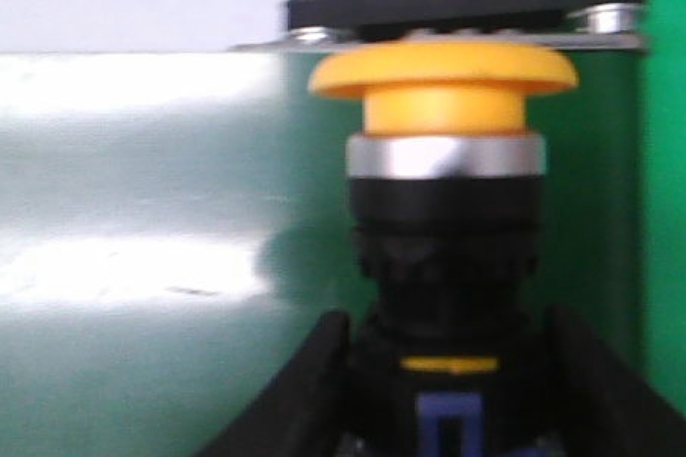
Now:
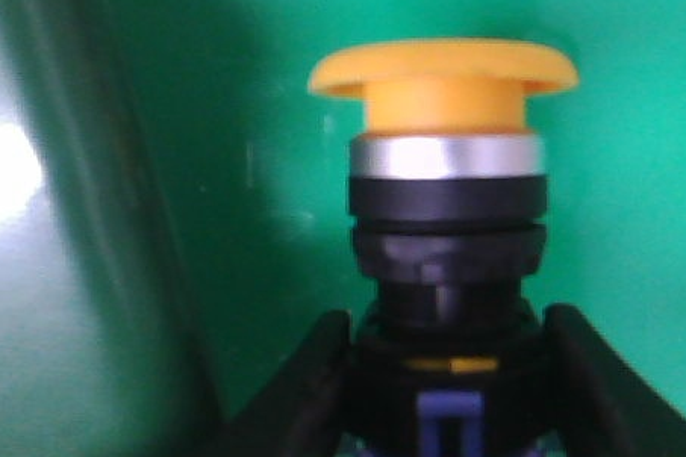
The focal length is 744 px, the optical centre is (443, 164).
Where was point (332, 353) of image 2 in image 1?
on the gripper
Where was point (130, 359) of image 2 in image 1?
[641, 276]
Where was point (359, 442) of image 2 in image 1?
on the gripper
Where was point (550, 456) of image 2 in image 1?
on the gripper
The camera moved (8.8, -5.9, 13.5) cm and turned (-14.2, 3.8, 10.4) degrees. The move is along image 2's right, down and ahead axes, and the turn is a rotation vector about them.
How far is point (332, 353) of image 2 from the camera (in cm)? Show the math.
In image 1: it moves with the camera, so can't triangulate
Estimated depth: about 9.8 cm
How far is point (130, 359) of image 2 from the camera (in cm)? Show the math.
In image 1: (641, 276)
Lens distortion: small
Without the rotation = (641, 276) rotated by (14.2, -3.8, -10.4) degrees = (589, 59)
Parallax in x = 589 - 130 = 459 px
Pixels from centre = 589 - 443 = 146 px
Depth = (focal length * move right - pixels from centre * move ahead) / parallax = (744 * 8.8 - 146 * 13.5) / 459 = (6547.2 - 1971) / 459 = 4576.2 / 459 = 10.0 cm
